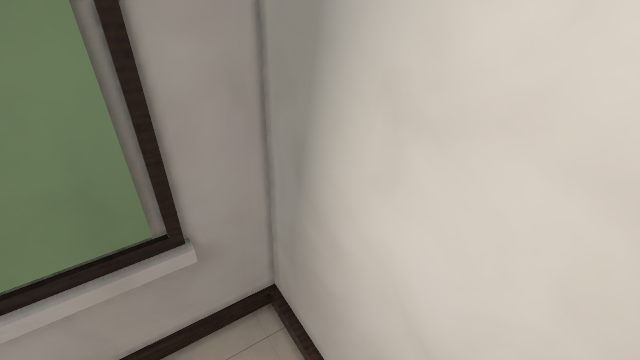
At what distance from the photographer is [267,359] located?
172.2cm

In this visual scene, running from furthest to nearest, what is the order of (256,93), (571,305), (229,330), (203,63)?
(229,330)
(256,93)
(203,63)
(571,305)

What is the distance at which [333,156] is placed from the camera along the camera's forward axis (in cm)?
100.4

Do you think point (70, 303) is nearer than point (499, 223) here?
No

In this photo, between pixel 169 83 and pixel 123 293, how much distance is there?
85.1 centimetres

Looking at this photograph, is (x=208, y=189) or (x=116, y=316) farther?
(x=116, y=316)

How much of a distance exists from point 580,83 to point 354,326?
1.02m

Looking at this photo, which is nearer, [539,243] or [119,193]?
[539,243]

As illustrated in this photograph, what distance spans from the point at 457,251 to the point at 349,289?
21.45 inches

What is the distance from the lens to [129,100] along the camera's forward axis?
3.333ft

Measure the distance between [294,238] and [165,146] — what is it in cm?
59.5

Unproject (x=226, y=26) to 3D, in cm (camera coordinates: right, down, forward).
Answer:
(-27.2, -44.6, 107.5)

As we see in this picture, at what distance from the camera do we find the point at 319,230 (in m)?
1.24

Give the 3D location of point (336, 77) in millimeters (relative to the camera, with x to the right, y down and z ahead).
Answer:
(39, -242, 875)

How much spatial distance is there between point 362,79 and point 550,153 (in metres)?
0.41

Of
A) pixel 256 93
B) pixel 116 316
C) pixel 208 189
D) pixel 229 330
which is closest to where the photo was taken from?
pixel 256 93

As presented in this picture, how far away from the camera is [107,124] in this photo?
100.4cm

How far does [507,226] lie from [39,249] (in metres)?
1.24

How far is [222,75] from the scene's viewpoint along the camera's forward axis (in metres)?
1.15

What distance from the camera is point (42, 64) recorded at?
85.3 centimetres

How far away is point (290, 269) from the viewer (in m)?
1.64

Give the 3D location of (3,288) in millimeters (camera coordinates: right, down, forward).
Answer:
(-939, 322, 1098)

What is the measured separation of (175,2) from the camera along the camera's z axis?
3.178 feet
